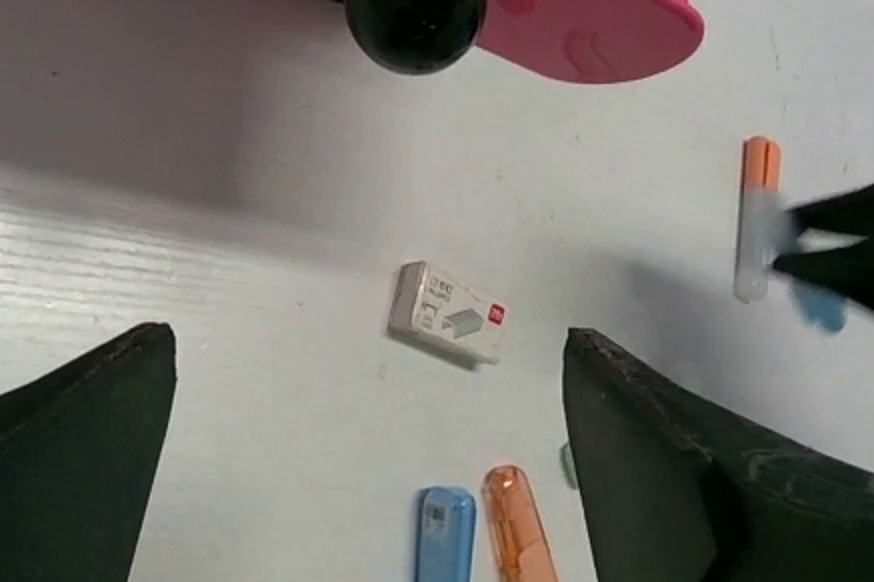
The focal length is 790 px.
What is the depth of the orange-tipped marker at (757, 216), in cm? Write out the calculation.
Physical size ~ 11.6 cm
Edge pixels: (752, 301), (763, 137)
Apparent size = sqrt((763 - 752)**2 + (301 - 137)**2) = 164 px
Depth = focal length * physical size / apparent size = 790 * 11.6 / 164 = 55.9 cm
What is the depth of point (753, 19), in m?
0.592
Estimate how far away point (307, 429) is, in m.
0.311
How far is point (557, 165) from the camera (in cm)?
42.7
